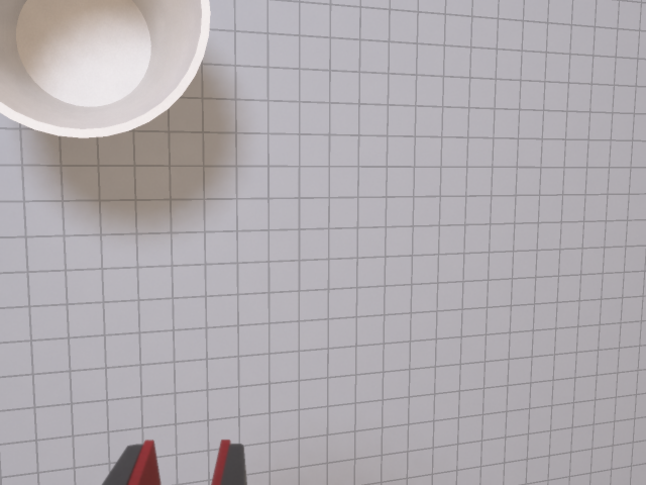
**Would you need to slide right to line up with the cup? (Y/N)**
N

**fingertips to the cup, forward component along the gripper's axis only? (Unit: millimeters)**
212

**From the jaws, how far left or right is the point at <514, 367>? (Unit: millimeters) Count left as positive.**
-135

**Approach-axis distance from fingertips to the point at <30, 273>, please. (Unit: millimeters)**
177

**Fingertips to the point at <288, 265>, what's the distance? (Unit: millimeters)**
224

